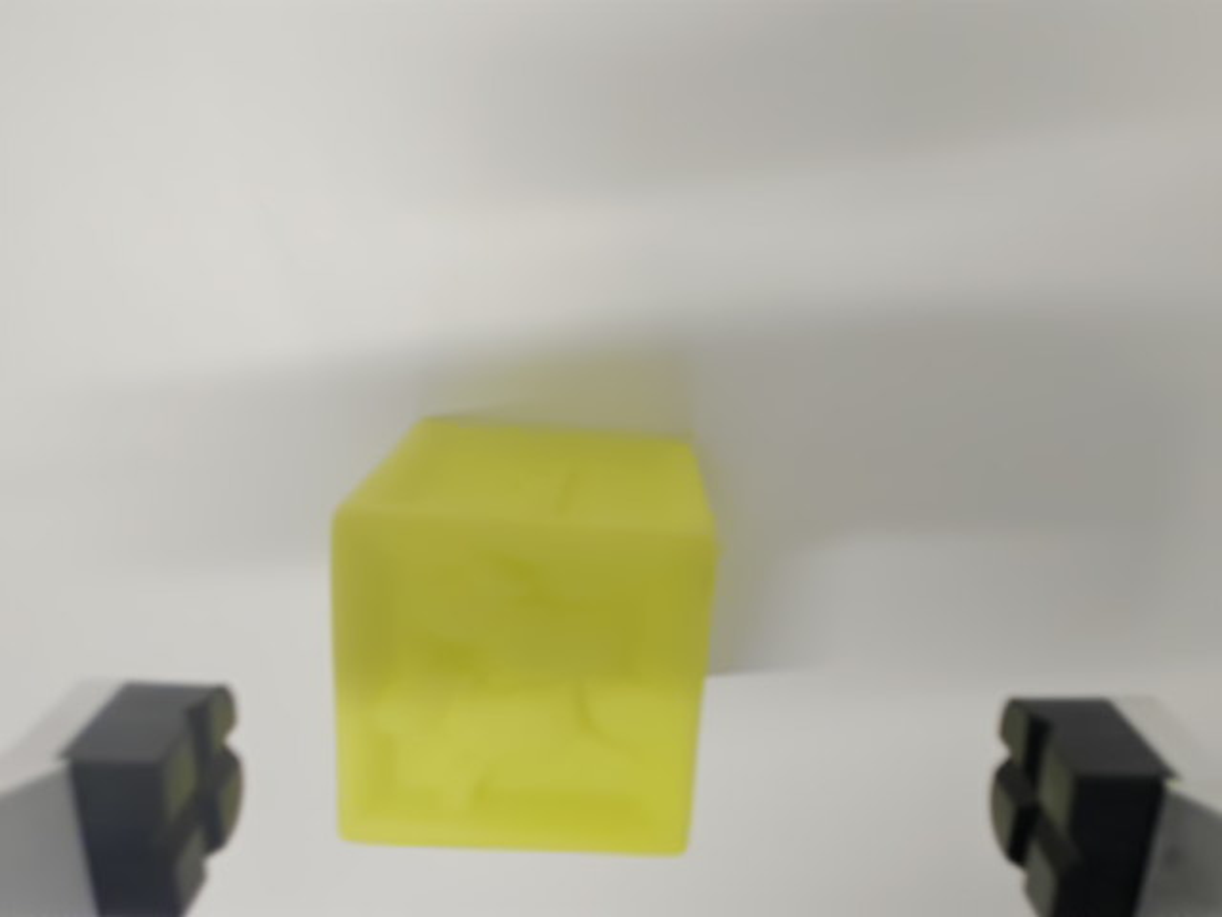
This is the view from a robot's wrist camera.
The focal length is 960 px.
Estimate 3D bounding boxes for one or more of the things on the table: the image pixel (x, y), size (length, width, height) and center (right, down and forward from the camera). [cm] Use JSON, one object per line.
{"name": "yellow cube", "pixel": [522, 616], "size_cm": [5.4, 5.3, 5.3], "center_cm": [-1.3, 2.6, 16.7]}

